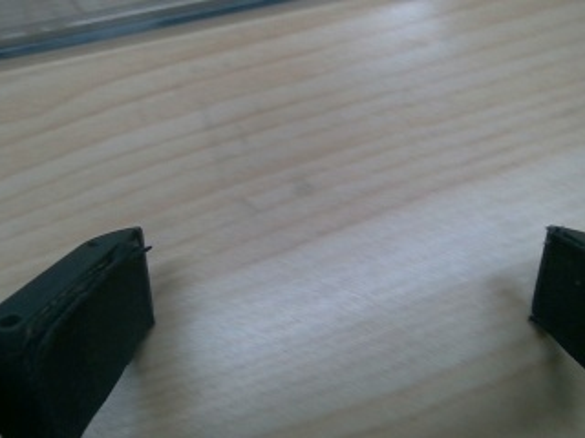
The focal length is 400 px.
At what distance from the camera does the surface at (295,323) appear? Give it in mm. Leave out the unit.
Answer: 97
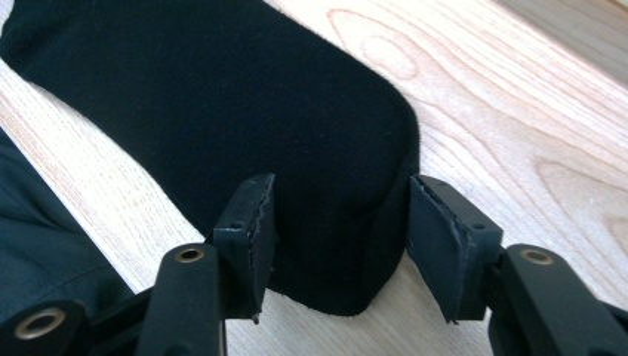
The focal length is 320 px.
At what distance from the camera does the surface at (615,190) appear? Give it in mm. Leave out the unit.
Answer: 108
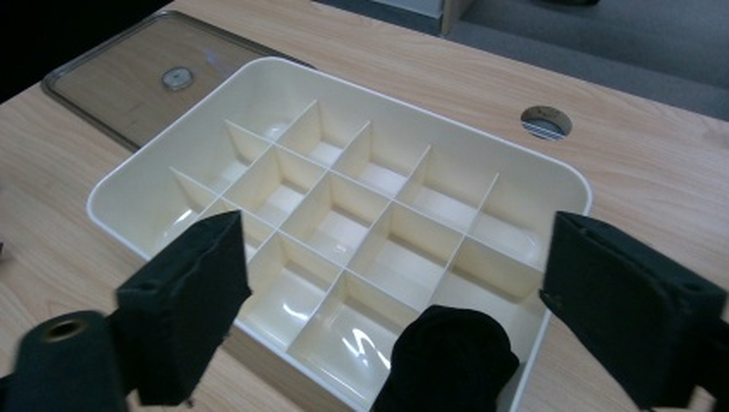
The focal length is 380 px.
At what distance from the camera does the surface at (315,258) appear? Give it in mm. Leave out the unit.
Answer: 259
